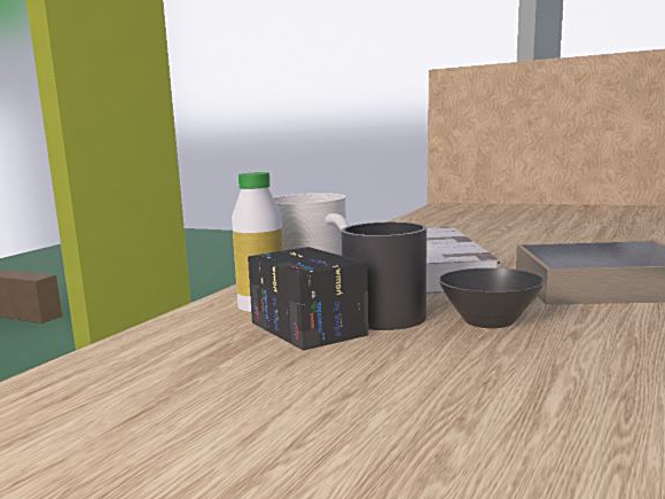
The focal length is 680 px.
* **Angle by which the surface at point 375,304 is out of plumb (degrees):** 0
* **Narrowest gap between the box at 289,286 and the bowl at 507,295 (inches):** 2.6
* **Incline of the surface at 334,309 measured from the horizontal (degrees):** 90
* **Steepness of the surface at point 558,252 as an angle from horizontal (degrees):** 90
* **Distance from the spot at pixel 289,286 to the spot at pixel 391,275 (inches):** 3.5
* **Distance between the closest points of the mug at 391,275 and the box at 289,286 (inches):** 0.2
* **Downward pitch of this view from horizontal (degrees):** 11
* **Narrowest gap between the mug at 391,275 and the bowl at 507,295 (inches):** 0.4
